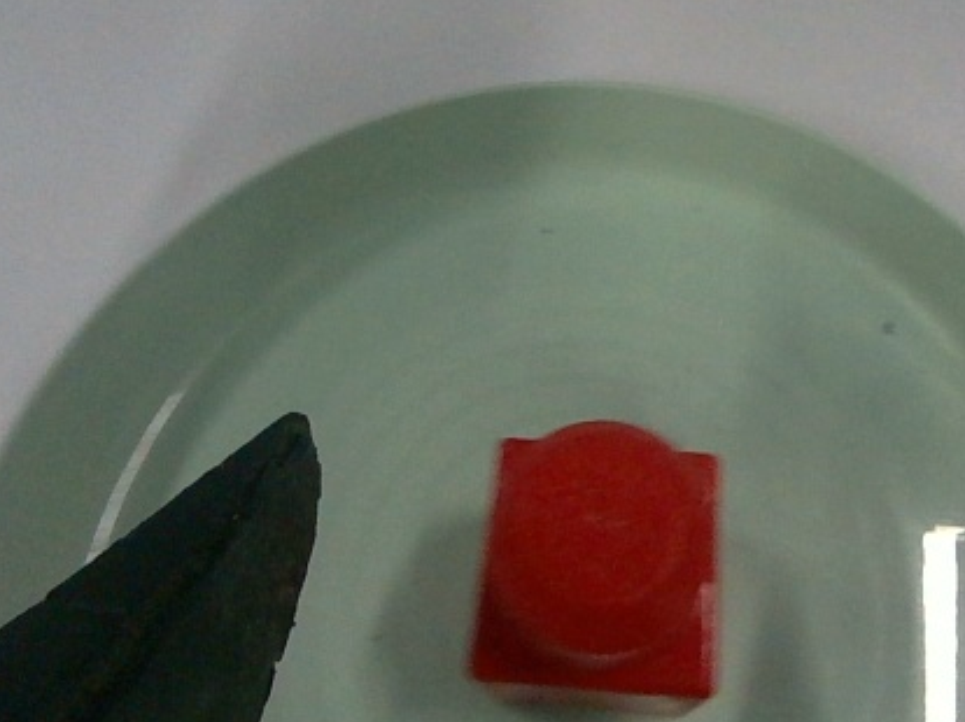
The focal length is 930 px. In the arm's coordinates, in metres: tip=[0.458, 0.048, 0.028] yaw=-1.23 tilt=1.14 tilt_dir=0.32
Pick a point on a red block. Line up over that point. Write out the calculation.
Red block: at (595, 564)
Spot straight below the gripper: (701, 458)
Gap right in the image: about -0.011 m
Gap up in the image: about -0.012 m
Image right, in the arm's axes = (cos(yaw), sin(yaw)) = (cos(-1.23), sin(-1.23)) = (0.334, -0.942)
Image up, in the arm's axes = (-sin(yaw), cos(yaw)) = (0.942, 0.334)
Move = gap right * image right + gap up * image up = -0.011 * (0.334, -0.942) + (-0.012) * (0.942, 0.334) = (-0.015, 0.006) m
Goal = tip + move = (0.458, 0.048) + (-0.015, 0.006) = (0.443, 0.054) m
Distance to move = sqrt((-0.015)^2 + 0.006^2) = 0.016 m
Lined up to begin with (within 0.02 m)? 0.016 < 0.02, so yes
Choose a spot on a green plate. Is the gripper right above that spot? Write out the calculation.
Green plate: at (327, 310)
Spot straight below the gripper: (701, 458)
Gap right in the image: about -0.062 m
Gap up in the image: about 0.046 m
Image right, in the arm's axes = (cos(yaw), sin(yaw)) = (cos(-1.23), sin(-1.23)) = (0.334, -0.942)
Image up, in the arm's axes = (-sin(yaw), cos(yaw)) = (0.942, 0.334)
Move = gap right * image right + gap up * image up = -0.062 * (0.334, -0.942) + 0.046 * (0.942, 0.334) = (0.023, 0.074) m
Goal = tip + move = (0.458, 0.048) + (0.023, 0.074) = (0.481, 0.122) m
Distance to move = sqrt(0.023^2 + 0.074^2) = 0.077 m
Lined up (within 0.02 m)? 0.077 >= 0.02, so no
